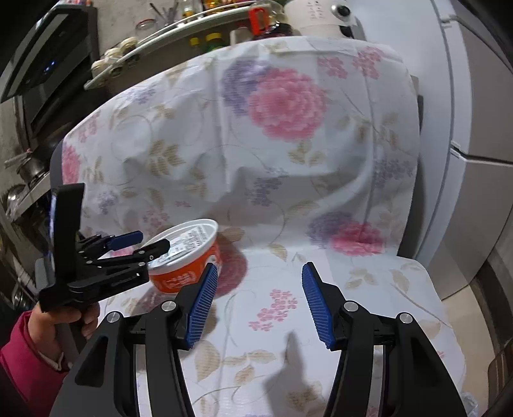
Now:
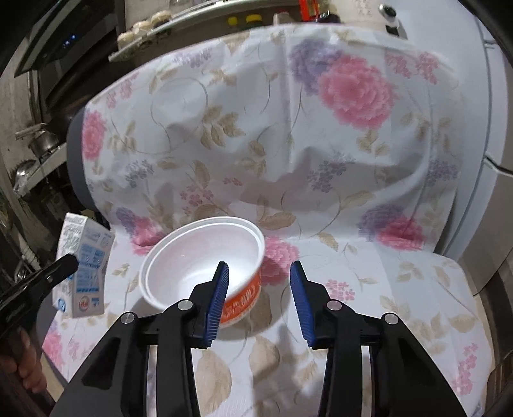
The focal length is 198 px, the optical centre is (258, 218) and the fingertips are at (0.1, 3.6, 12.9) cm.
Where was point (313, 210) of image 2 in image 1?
[260, 223]
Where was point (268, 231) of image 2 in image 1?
[221, 246]
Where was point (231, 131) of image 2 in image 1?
[173, 160]
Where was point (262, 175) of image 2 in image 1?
[205, 197]
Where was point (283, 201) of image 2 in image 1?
[230, 217]
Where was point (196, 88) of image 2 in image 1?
[143, 125]
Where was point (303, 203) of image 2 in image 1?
[249, 217]
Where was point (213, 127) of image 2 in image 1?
[158, 159]
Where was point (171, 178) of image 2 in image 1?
[133, 205]
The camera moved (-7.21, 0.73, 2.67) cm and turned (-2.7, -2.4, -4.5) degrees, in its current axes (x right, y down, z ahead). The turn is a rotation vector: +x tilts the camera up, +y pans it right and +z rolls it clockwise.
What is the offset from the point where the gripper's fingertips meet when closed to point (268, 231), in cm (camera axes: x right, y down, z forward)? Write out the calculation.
Match in image 1: (221, 246)
Lens distortion: small
With the camera's turn undone = (221, 246) rotated by (2.7, 2.4, 4.5) degrees = (228, 234)
Disparity in x = 228 - 268 = -40 px
Pixels from centre = 228 - 258 = -30 px
Depth = (focal length * move right - pixels from centre * move ahead) / disparity = (198 * (-7.21) - (-30) * 2.67) / (-40) = (-1427.58 - (-80.1)) / (-40) = -1347.48 / (-40) = 33.7 cm
Right of the camera = (x - centre x) * depth / focal length = (268 - 258) * 33.7 / 198 = 1.7 cm
Down from the camera = (y - centre y) * depth / focal length = (231 - 218) * 33.7 / 198 = 2.2 cm
From the fingertips = (right, down, depth) - fingertips = (1.7, 2.2, 33.7) - (0.1, 3.6, 12.9) = (1.6, -1.4, 20.8) cm
Between the fingers? no
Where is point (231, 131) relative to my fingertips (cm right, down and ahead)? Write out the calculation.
Match in image 1: (173, 160)
Lens distortion: too large to triangulate
Estimated depth ≈ 24.5 cm
Right of the camera ≈ -3.6 cm
Down from the camera ≈ -11.7 cm
From the fingertips = (right, down, depth) - fingertips = (-3.6, -11.7, 24.5) - (0.1, 3.6, 12.9) = (-3.7, -15.3, 11.6) cm
Between the fingers? no
